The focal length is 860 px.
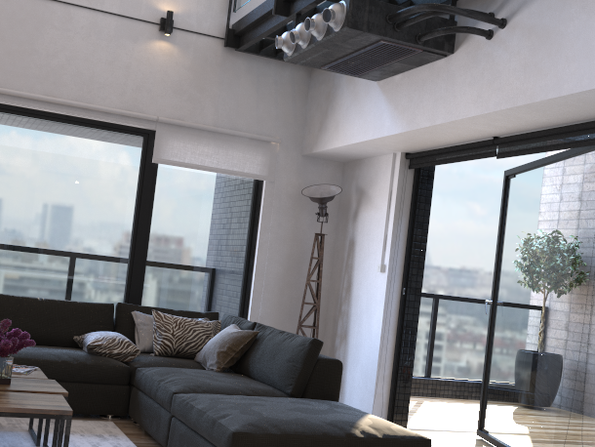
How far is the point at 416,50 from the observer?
17.1 ft

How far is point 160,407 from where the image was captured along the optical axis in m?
4.79

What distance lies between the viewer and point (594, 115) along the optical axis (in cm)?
459

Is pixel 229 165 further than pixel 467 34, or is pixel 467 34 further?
pixel 229 165

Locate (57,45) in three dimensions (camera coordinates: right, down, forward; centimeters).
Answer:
(-180, -133, 652)

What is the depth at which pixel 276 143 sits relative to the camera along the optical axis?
7179 millimetres

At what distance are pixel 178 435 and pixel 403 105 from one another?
8.70 feet

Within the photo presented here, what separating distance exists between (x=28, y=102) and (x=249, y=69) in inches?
69.7

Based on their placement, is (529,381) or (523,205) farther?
(523,205)

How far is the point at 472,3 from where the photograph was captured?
16.8ft

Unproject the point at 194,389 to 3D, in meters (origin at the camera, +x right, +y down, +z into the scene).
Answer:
(-0.56, 0.90, 4.67)

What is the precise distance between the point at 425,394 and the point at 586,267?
4071 mm

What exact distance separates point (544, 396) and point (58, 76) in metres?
4.15

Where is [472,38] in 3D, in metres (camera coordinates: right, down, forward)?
(1.02, -1.08, 5.07)

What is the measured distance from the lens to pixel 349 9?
4.98 metres

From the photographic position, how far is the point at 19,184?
648 centimetres

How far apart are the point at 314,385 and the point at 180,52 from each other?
3.19m

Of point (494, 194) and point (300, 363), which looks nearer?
point (300, 363)

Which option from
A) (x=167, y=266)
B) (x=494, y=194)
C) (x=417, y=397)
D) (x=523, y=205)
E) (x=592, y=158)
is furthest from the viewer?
(x=494, y=194)

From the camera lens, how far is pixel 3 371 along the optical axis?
13.5 feet

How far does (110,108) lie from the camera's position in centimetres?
662

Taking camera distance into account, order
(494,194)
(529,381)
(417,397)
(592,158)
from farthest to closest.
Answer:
(494,194)
(417,397)
(529,381)
(592,158)

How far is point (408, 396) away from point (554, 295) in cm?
154
